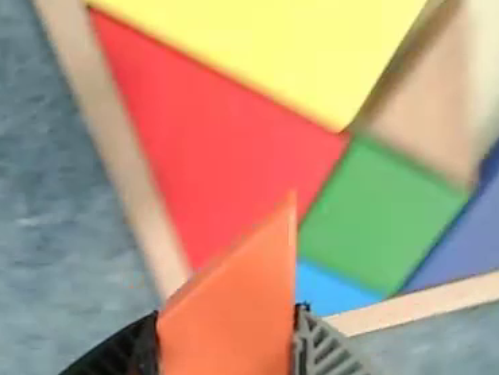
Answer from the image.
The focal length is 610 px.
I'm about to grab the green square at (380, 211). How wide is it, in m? 0.034 m.
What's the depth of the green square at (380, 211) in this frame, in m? 0.158 m.
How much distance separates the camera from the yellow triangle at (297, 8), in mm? 136 mm.
